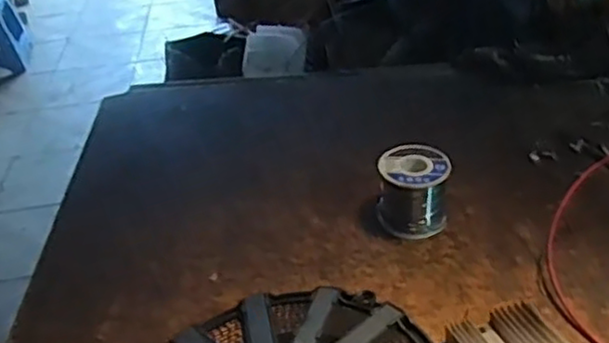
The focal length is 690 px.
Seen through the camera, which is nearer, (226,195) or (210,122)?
(226,195)

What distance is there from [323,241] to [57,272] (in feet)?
0.614

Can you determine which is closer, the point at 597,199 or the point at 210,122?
the point at 597,199

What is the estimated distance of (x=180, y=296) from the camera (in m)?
0.476

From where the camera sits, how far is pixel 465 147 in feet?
1.981

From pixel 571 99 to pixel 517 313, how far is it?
12.93 inches

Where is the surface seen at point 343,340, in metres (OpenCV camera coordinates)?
(0.023, 0.098, 0.392)

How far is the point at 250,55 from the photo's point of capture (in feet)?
7.042

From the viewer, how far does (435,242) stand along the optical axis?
1.653 feet

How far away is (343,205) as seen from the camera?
547 mm

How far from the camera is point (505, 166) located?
0.574m

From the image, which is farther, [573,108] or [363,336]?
[573,108]

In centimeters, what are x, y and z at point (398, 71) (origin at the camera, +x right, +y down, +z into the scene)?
(10.4, -10.8, 75.2)

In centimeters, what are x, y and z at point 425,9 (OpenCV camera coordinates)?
(30.0, -39.4, 170.0)

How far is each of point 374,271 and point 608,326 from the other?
0.535 ft

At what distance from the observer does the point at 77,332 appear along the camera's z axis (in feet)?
1.499

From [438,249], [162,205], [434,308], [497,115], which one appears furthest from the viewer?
[497,115]

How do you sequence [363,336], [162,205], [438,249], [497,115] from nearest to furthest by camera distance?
[363,336] → [438,249] → [162,205] → [497,115]

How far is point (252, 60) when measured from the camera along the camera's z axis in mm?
2118

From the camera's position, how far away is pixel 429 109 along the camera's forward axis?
673mm

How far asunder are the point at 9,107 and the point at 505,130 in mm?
2378

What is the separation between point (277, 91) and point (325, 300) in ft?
1.181

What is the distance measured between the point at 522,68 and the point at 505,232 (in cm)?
27.0
